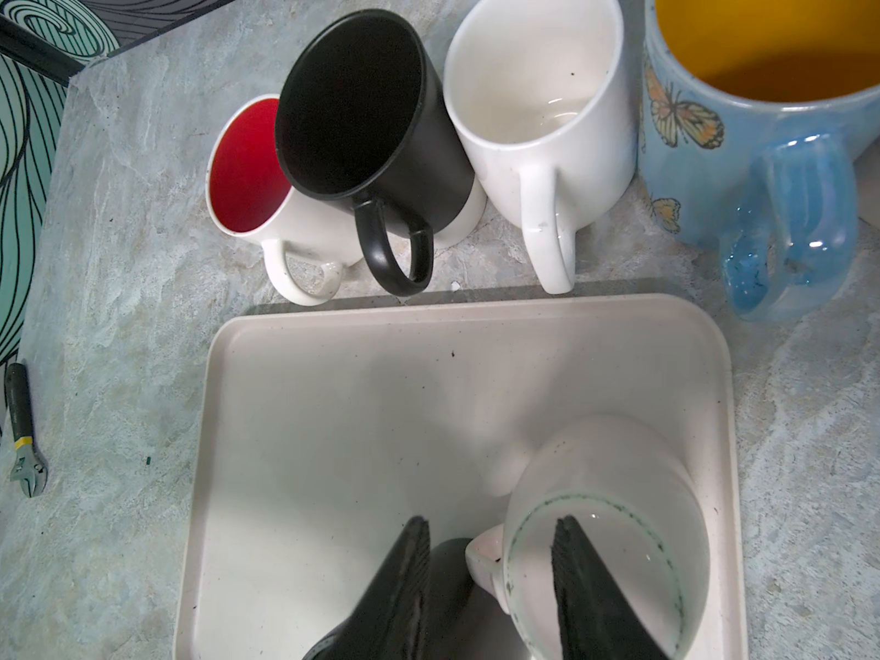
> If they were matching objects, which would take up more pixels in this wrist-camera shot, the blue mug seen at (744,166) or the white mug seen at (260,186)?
the blue mug
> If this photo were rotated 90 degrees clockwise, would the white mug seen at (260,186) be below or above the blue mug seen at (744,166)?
above
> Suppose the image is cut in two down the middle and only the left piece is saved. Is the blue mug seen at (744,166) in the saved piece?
no
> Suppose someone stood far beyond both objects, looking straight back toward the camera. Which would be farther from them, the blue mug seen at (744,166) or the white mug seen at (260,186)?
the blue mug
